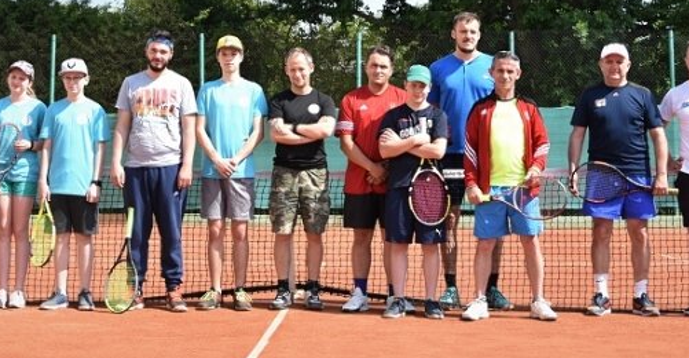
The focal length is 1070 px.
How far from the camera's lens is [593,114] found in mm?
6817

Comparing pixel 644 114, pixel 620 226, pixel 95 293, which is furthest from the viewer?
pixel 620 226

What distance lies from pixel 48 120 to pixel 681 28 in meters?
15.5

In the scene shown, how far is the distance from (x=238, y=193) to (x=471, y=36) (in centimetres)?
183

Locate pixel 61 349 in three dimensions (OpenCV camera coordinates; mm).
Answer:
(-1490, 892, 5673)

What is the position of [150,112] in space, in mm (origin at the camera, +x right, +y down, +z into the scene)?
(-1268, -437, 6995)

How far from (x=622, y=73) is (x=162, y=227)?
3.16 metres

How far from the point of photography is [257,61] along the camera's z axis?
53.4 feet

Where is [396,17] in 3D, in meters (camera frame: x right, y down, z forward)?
(1.09, -3.36, 22.15)

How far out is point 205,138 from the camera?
23.0 feet

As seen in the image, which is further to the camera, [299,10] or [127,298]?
[299,10]

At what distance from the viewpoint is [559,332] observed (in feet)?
20.6

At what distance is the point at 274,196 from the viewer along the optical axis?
23.2 feet

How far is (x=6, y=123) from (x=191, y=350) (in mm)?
2454

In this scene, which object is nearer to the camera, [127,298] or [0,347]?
[0,347]

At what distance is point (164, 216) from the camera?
23.0 ft

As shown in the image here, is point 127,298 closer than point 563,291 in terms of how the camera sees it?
Yes

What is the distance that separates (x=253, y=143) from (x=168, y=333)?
1.48 meters

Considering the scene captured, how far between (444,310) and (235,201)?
1568 millimetres

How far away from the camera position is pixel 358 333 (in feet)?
20.3

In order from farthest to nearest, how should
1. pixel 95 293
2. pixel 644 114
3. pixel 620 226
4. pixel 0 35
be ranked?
pixel 0 35, pixel 620 226, pixel 95 293, pixel 644 114

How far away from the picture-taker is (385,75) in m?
6.97

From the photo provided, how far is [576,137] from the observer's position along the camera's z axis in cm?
686
